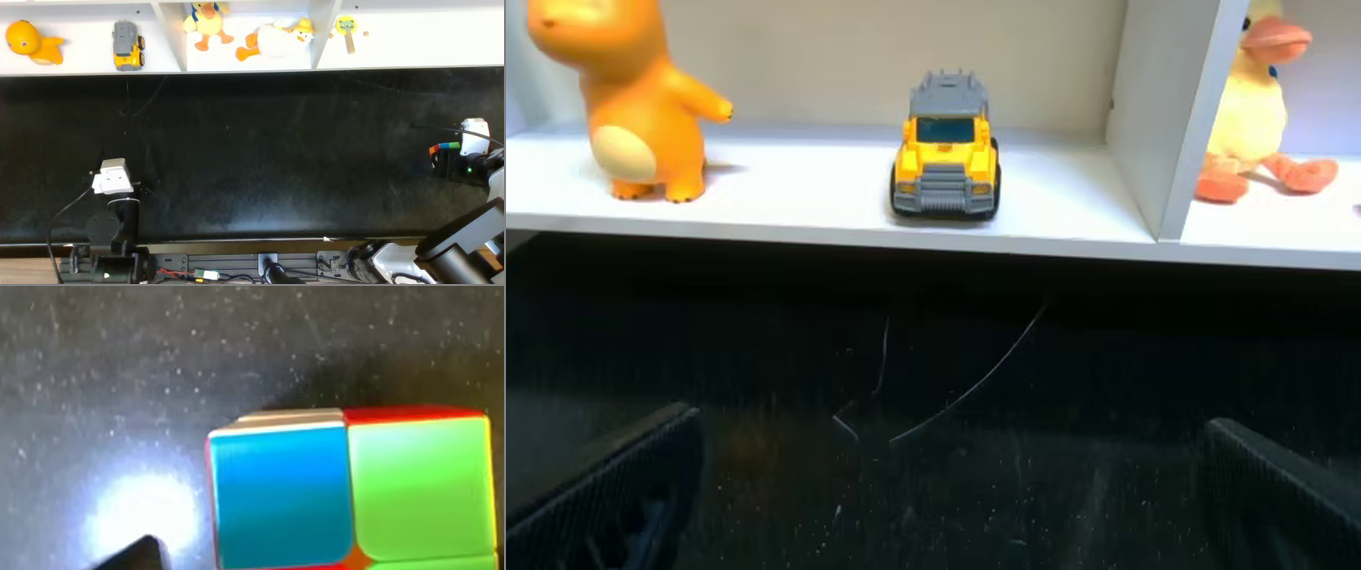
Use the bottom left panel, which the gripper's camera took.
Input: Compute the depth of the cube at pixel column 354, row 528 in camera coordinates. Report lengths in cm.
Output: 8.0 centimeters
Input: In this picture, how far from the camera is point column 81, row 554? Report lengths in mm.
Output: 144 millimeters
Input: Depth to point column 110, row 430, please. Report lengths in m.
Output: 0.140 meters
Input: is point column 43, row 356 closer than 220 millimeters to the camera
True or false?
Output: true
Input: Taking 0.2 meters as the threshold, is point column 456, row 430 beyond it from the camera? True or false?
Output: false
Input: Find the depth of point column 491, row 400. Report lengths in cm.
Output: 12.0 centimeters
